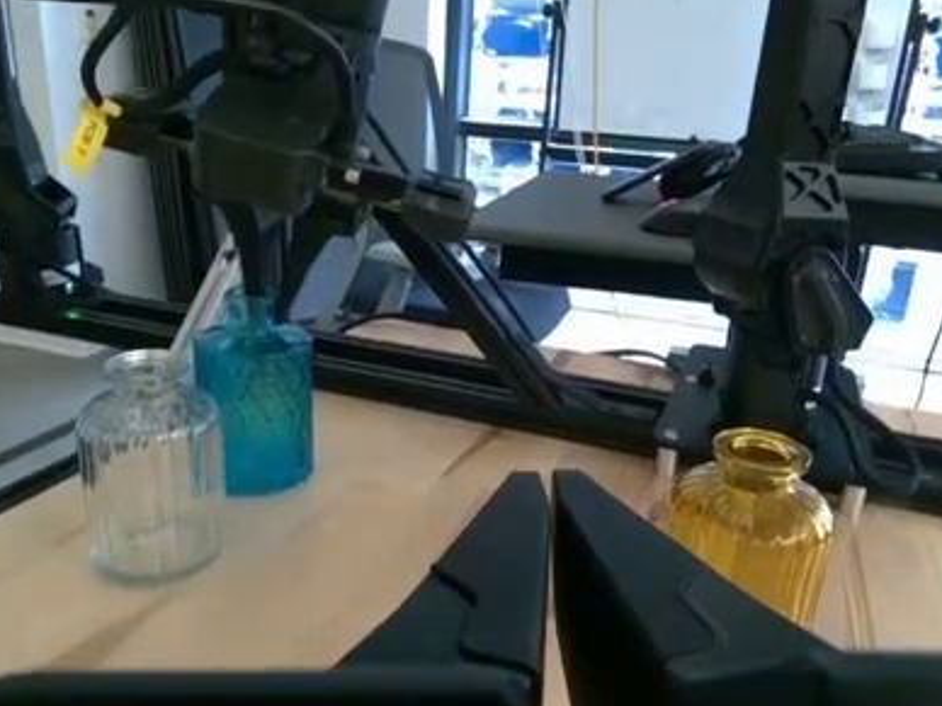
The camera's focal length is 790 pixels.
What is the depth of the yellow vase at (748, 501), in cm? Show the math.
Physical span ≈ 5.5 cm
Edges: (697, 467), (826, 553)
Span in the image = √((826 - 697)² + (553 - 467)²) = 155 px
Depth = focal length · physical span / span in the image = 790 · 5.5 / 155 = 28.0 cm
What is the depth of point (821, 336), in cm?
44.6
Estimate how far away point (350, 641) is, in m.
0.327
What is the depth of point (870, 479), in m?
0.454
